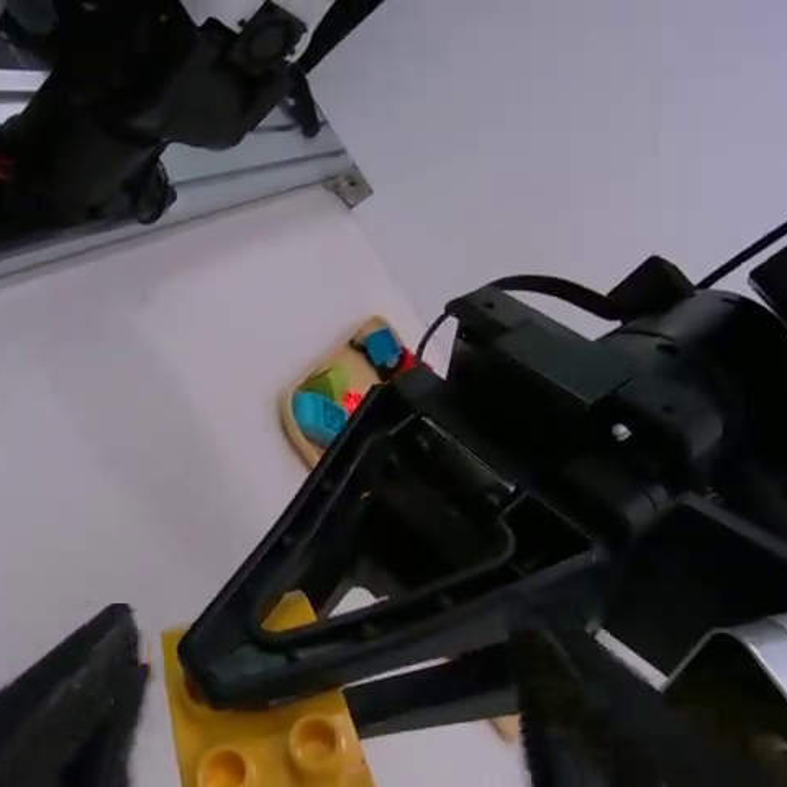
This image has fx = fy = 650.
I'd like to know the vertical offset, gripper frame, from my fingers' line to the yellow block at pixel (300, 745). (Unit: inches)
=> Down: 1.3 inches
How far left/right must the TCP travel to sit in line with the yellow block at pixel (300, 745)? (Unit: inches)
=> Left: 0.2 inches
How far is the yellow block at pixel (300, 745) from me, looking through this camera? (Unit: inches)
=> Roughly 4.6 inches
